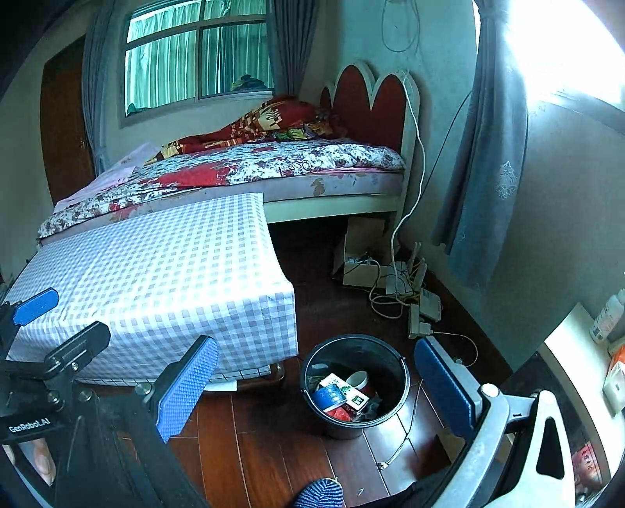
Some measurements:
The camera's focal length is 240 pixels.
larger camera distance the surface at x=225, y=137 or the surface at x=367, y=159	surface at x=225, y=137
true distance the surface at x=367, y=159 to the surface at x=491, y=248 (mm)	645
depth excess of the surface at x=382, y=156 over the surface at x=229, y=243 (mm)	420
distance the surface at x=382, y=156 to the surface at x=318, y=249 (mm)	601
farther one between the surface at x=491, y=248 and the surface at x=216, y=172	surface at x=216, y=172
Euclidean distance the surface at x=225, y=137 to the surface at x=216, y=172 (mm)	981
the surface at x=318, y=249 distance from lens (mm)	1308
